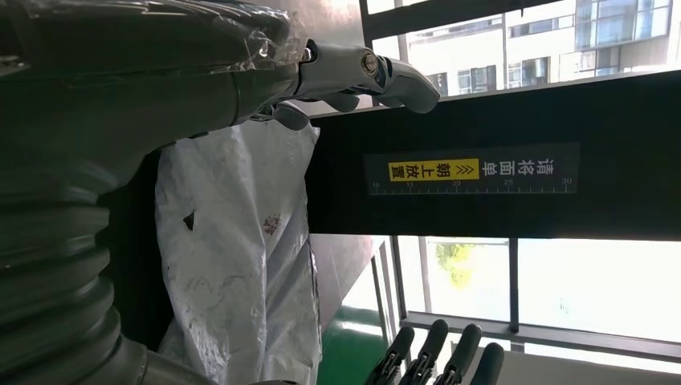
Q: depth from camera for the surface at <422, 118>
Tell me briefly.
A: Looking through the camera, the surface at <422, 118> is about 34.2 centimeters away.
